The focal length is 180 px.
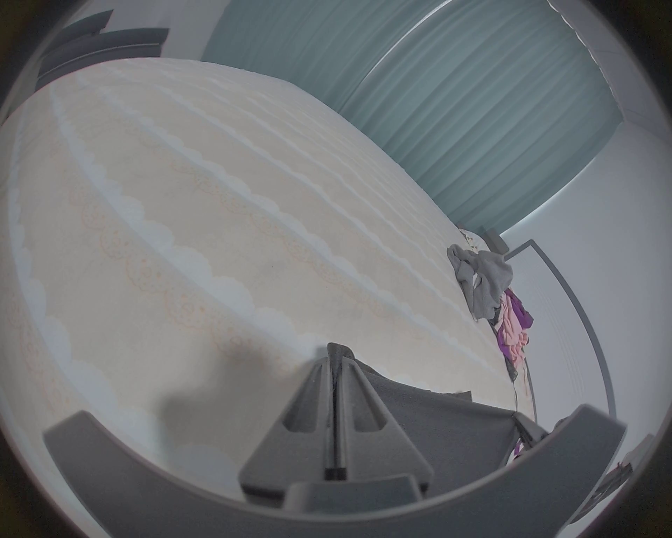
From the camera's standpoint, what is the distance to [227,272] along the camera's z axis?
3.66 inches

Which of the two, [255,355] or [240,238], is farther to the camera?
[240,238]

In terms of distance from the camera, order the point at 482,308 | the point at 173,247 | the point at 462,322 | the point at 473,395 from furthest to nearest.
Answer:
1. the point at 482,308
2. the point at 462,322
3. the point at 473,395
4. the point at 173,247

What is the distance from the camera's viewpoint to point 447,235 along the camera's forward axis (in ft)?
2.045

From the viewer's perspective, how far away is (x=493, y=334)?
0.405 meters

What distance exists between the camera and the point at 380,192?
0.343m

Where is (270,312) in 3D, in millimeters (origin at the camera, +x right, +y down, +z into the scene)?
(-37, 24, 97)

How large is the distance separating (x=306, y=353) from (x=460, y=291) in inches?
14.86

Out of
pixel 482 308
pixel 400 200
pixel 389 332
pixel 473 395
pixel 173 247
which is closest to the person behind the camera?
pixel 173 247

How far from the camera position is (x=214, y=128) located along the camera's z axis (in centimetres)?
14.8

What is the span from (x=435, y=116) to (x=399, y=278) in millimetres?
1446

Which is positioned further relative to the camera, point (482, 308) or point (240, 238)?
point (482, 308)

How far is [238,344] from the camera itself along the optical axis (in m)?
0.079

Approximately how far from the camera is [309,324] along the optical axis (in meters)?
0.108

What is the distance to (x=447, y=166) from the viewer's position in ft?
3.719

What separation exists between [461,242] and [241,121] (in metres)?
1.000

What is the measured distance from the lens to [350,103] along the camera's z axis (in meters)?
1.024

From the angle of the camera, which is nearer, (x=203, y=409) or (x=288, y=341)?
(x=203, y=409)

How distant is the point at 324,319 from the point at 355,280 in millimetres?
50

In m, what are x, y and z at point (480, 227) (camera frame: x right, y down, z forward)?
(1.335, -0.384, 1.381)

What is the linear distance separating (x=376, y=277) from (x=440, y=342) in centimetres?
11.7

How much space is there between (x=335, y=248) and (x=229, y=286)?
9.5 cm

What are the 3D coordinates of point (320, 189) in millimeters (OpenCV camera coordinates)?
(-18, -93, 201)
